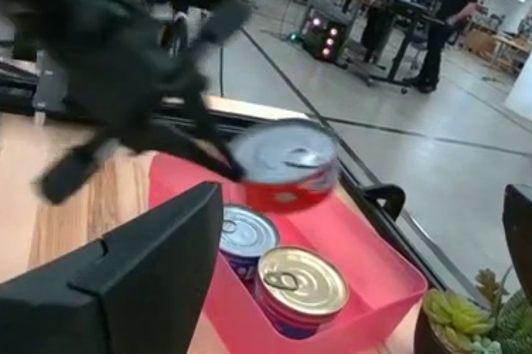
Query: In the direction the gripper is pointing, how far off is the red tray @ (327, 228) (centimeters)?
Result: 36.1 cm
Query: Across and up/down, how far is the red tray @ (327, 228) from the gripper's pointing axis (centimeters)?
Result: left: 0.3 cm, down: 24.6 cm
